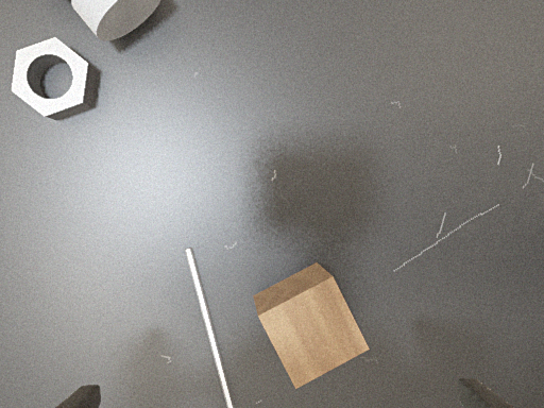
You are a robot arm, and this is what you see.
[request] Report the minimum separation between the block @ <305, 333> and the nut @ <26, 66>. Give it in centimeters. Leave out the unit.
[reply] 10.2
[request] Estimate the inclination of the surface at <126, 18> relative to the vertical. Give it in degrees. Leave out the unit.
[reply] 0
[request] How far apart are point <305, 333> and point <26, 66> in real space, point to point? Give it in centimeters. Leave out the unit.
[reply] 14.3
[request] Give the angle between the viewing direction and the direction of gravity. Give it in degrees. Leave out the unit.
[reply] 6
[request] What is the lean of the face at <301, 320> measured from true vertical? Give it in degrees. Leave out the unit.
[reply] 90
